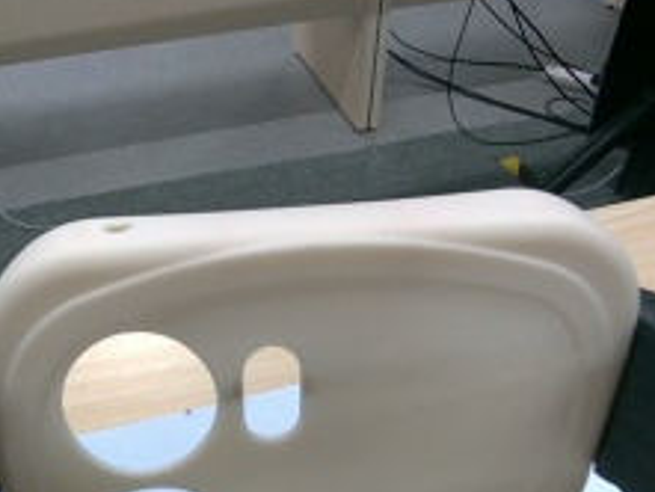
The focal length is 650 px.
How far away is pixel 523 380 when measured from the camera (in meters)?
0.085

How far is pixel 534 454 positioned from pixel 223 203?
149.0 cm

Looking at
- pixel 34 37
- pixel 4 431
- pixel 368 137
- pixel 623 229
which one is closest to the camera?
pixel 4 431

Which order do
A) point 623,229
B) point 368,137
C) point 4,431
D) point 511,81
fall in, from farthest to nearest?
point 511,81 → point 368,137 → point 623,229 → point 4,431

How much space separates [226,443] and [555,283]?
0.147ft

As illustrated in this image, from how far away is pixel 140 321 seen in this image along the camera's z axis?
0.235 ft

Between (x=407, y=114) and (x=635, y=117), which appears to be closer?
(x=635, y=117)

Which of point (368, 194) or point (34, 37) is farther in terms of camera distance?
point (368, 194)

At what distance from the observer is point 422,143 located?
1762mm

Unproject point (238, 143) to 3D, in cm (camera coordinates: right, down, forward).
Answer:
(-24.6, -27.8, 174.3)

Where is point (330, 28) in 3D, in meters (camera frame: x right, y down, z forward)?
(0.002, -0.605, 1.818)

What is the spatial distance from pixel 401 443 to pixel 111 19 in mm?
1500

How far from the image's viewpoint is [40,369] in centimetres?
7.1

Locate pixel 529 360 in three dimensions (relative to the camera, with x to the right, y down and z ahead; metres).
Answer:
(0.025, 0.014, 0.084)

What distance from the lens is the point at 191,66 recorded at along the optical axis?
208.5 cm

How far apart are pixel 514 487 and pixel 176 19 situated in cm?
151.6

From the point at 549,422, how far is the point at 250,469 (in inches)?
1.58

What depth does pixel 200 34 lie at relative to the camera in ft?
4.918

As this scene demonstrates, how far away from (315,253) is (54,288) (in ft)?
0.097

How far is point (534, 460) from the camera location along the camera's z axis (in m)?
0.091

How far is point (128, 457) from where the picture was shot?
283mm

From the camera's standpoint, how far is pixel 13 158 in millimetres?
1669

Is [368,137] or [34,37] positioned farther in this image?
[368,137]
